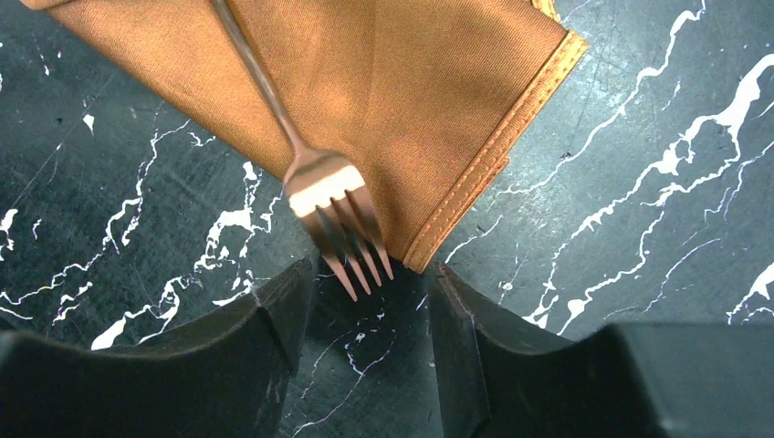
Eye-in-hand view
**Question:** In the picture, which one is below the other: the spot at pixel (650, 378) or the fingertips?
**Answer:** The spot at pixel (650, 378) appears below the fingertips in the picture.

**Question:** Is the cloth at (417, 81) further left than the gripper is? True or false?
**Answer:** false

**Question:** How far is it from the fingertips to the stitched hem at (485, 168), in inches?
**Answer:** Around 2 inches, I'd say.

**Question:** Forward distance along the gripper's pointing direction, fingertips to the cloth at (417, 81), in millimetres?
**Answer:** 43 millimetres from the fingertips.

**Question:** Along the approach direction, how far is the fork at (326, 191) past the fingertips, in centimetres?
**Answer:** About 2 centimetres.

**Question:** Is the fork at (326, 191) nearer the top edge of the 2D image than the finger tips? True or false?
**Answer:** True.

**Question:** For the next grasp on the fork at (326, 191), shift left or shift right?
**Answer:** Left, I think.

